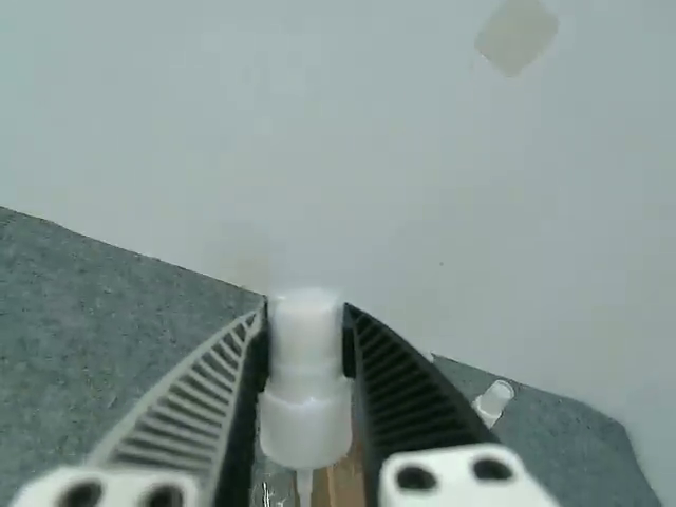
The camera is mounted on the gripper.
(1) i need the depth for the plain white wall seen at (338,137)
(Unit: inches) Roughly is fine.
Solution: 20 inches
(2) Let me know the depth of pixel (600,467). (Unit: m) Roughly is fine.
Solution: 0.65 meters
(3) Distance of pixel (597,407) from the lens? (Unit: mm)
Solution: 752 millimeters
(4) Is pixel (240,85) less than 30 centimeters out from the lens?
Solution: nope
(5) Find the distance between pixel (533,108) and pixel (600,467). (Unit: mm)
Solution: 494 millimeters
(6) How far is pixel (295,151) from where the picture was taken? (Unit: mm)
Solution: 517 millimeters
